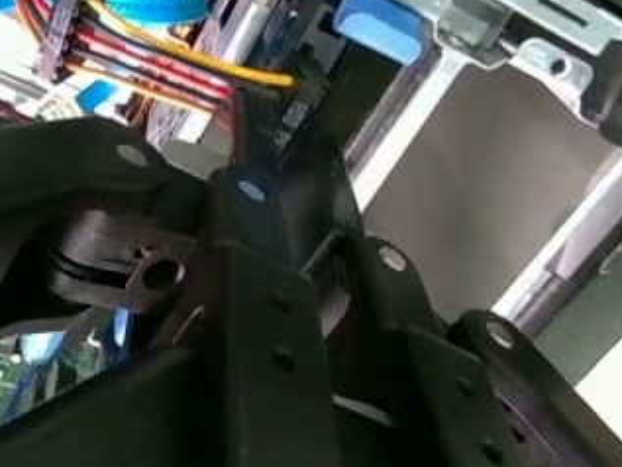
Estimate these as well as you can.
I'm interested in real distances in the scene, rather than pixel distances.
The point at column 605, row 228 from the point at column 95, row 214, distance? around 11.3 cm
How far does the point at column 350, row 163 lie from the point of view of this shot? around 17.3 cm
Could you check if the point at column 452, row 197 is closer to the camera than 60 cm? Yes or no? yes
